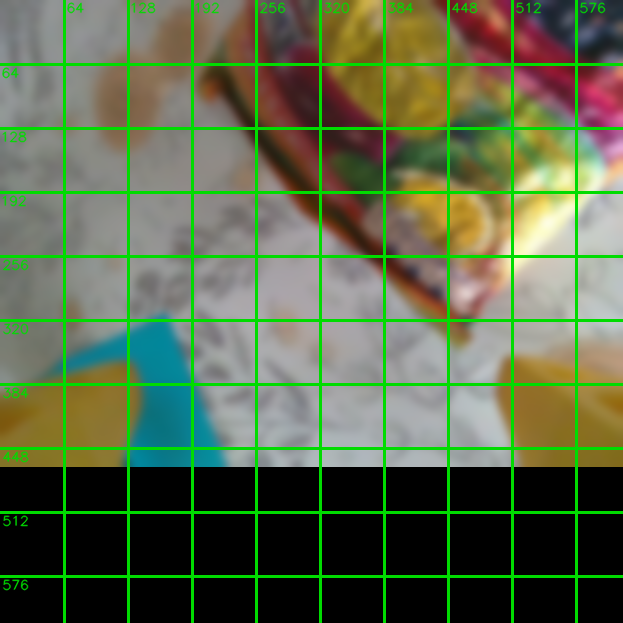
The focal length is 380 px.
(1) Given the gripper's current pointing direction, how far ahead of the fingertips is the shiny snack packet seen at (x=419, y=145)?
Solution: Roughly 2.8 cm.
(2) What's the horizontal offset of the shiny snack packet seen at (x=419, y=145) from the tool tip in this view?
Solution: Something like 2.6 cm to the right.
